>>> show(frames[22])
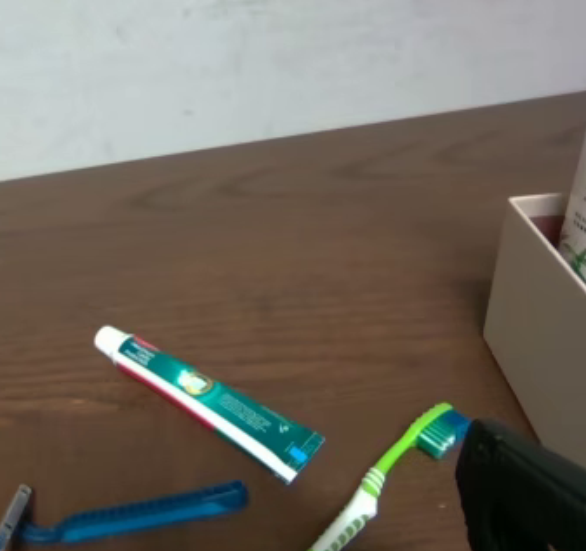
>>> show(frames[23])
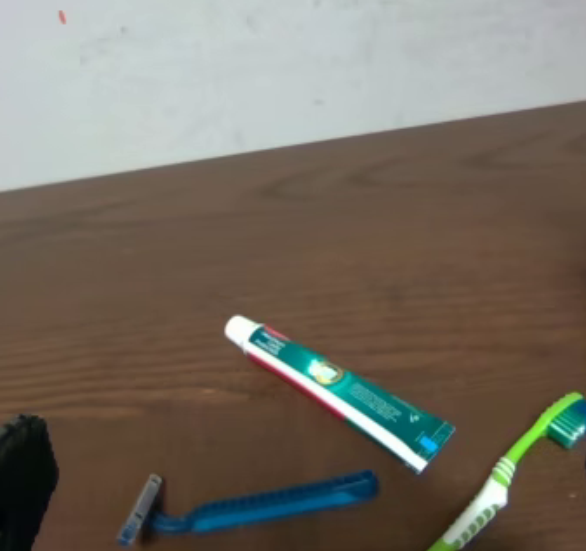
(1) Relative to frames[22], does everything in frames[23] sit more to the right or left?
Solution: Right
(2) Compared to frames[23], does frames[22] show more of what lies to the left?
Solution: No
